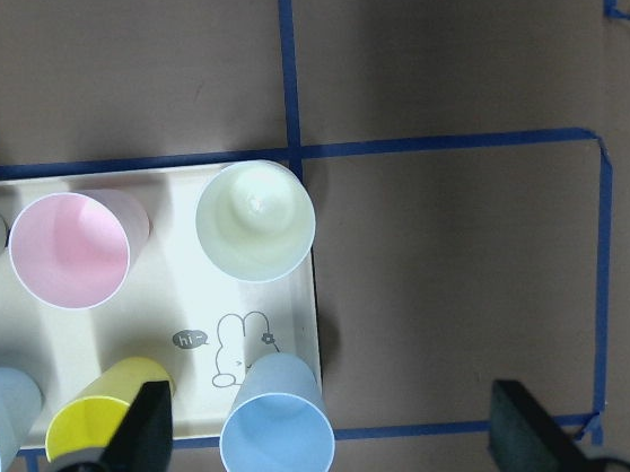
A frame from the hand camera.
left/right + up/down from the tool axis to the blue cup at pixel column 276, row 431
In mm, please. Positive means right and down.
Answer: (-29, +151)
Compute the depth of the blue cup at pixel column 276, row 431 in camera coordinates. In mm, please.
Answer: 413
